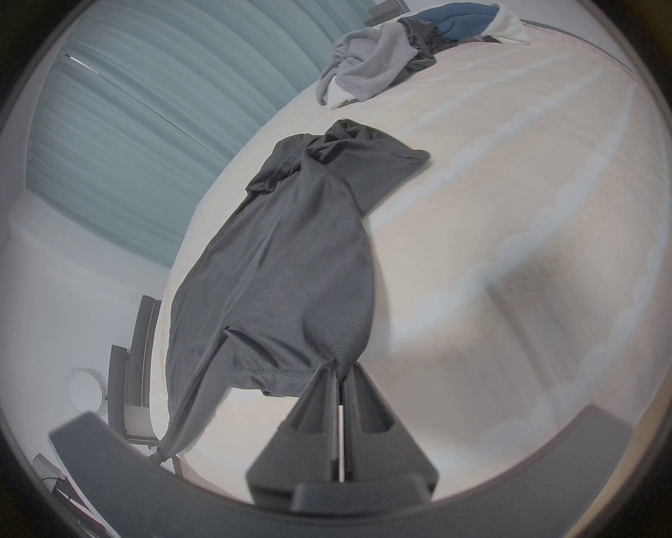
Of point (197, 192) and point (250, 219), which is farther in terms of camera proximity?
point (197, 192)

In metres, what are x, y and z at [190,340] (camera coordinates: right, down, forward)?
(-0.251, 0.122, 0.248)

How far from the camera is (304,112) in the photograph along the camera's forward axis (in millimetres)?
419

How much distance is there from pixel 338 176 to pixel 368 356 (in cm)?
15.1

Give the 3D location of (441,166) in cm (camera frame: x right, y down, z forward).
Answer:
(8.2, -7.9, 11.6)

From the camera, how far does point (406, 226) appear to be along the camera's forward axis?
0.117 metres

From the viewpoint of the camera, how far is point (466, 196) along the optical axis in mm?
99

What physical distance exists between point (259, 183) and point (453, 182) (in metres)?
0.268

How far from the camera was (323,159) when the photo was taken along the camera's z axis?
176mm

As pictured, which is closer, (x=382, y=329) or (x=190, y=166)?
(x=382, y=329)

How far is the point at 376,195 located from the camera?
137 millimetres

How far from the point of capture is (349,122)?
0.579 feet

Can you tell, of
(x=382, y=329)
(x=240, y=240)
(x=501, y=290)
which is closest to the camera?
(x=501, y=290)

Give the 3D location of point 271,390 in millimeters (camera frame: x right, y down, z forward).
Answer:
(-50, 93, 119)

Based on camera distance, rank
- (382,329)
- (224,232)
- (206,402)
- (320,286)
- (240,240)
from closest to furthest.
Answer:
(382,329)
(320,286)
(206,402)
(240,240)
(224,232)

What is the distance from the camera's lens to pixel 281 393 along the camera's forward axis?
11.3 centimetres

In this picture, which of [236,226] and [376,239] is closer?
[376,239]

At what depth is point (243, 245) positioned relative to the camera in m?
0.238

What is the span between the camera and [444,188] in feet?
0.360

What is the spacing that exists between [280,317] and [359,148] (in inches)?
6.80

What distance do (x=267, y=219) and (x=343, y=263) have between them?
157mm

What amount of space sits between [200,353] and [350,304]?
0.248 meters

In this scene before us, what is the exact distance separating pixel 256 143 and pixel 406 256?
85.1 centimetres
